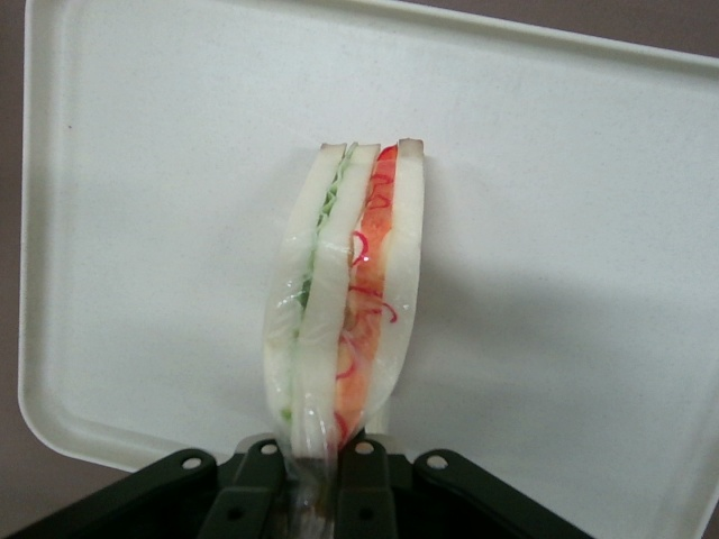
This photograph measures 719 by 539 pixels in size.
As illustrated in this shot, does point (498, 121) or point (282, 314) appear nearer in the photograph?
point (282, 314)

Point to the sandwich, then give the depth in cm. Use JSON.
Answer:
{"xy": [343, 304], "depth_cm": 14.7}

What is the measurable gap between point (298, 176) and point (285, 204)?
1.5 cm

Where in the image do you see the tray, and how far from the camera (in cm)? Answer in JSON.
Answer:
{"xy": [562, 225], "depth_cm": 20.7}

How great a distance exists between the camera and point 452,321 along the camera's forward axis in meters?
0.223

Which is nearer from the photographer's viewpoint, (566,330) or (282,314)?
(282,314)

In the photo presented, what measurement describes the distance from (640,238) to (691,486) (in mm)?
134

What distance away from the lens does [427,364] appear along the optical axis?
229 mm

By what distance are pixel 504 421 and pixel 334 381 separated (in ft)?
0.433

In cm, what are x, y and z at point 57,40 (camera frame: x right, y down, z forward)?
(-15.0, -11.6, 21.4)

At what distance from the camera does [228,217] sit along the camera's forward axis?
225 mm

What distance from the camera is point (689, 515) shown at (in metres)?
0.226

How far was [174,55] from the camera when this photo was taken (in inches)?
8.32

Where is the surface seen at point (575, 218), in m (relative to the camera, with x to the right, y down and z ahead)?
(0.101, -0.027, 0.205)

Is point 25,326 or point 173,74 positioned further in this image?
point 25,326

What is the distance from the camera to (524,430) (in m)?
0.230

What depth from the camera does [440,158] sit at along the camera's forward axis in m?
0.207

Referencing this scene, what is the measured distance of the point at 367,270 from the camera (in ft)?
0.494

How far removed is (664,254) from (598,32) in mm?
105
